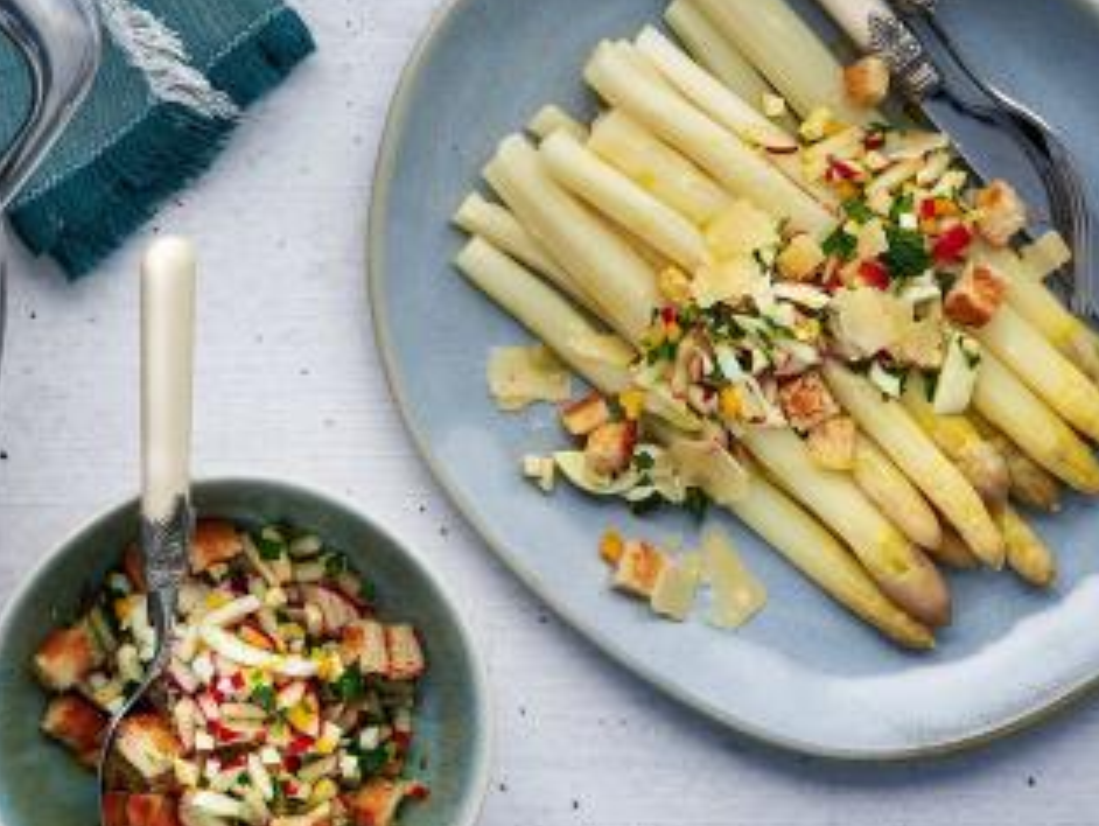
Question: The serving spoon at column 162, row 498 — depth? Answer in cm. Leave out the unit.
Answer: 85.0

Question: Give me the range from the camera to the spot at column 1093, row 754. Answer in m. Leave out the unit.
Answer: 0.953

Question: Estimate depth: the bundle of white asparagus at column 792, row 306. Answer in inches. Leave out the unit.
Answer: 35.8

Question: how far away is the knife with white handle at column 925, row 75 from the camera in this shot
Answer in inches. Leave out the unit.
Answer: 36.7

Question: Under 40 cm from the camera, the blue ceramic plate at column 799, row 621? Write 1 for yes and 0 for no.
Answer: 0

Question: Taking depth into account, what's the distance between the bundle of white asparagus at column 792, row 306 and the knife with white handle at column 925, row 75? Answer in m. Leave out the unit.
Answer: 0.089

